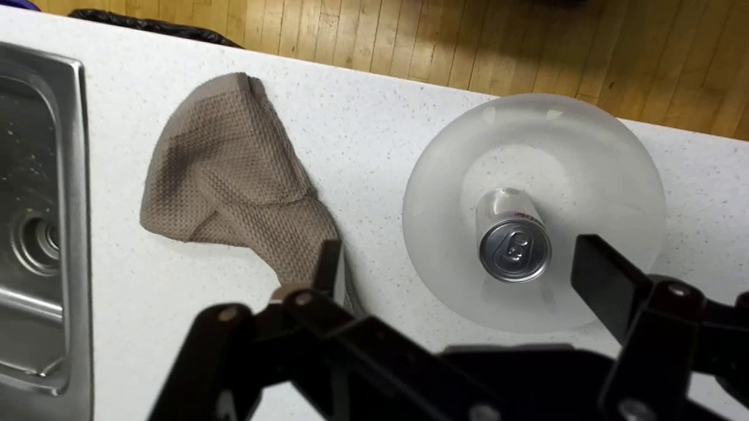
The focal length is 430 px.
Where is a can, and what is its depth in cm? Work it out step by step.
Position in the image: (513, 243)
Endpoints: (477, 238), (545, 232)
Span in the image = √((545 − 477)² + (238 − 232)²) = 68 px
True span ≈ 5.0 cm
Distance = focal length × true span / span in the image = 430 × 5.0 / 68 = 31.6 cm
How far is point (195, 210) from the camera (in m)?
0.48
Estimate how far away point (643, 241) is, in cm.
39.2
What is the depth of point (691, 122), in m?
1.26
